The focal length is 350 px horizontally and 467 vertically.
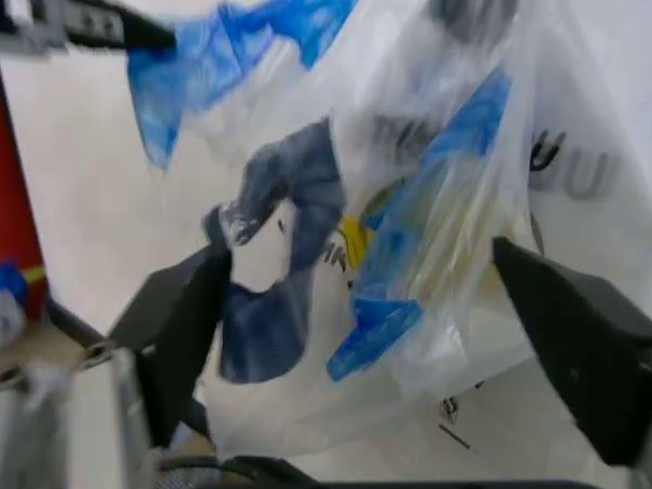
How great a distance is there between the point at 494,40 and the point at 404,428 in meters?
0.32

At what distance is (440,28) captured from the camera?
281 millimetres

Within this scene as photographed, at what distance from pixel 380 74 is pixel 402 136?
5.1cm

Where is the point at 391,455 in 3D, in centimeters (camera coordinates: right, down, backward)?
(8.1, 19.6, -43.3)

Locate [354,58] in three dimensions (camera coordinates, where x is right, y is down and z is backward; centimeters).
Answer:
(2.7, -13.3, -33.6)

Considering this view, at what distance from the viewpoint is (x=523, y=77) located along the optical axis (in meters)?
0.27

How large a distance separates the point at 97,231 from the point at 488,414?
2.114 ft

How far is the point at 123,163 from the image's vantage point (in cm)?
53.5

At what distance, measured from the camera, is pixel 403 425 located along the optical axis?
410 mm

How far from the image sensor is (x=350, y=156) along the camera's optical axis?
1.118 ft

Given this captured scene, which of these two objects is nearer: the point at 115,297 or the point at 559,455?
the point at 559,455

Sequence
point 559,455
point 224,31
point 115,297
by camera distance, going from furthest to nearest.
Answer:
1. point 115,297
2. point 559,455
3. point 224,31

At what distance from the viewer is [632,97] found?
25.4 centimetres

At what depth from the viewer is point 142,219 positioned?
547 millimetres

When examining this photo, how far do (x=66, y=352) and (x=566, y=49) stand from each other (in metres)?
0.90

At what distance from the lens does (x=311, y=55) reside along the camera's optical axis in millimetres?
244

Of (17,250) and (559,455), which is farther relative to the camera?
(17,250)
